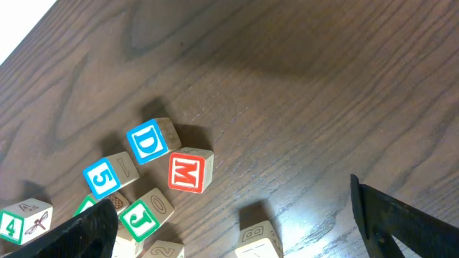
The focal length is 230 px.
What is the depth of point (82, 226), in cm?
7.4
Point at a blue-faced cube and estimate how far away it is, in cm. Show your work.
Position in the image: (153, 139)
Opposite edges: (132, 148), (174, 129)
Size in pixels = sqrt((174 - 132)^2 + (148 - 129)^2) = 46 px
Actual size: about 3.9 cm
Depth = focal length * actual size / size in pixels = 230 * 3.9 / 46 = 19.5 cm
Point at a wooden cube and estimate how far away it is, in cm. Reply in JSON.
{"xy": [26, 216], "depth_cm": 22.8}
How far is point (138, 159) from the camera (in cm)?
19.6
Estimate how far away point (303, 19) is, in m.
0.191
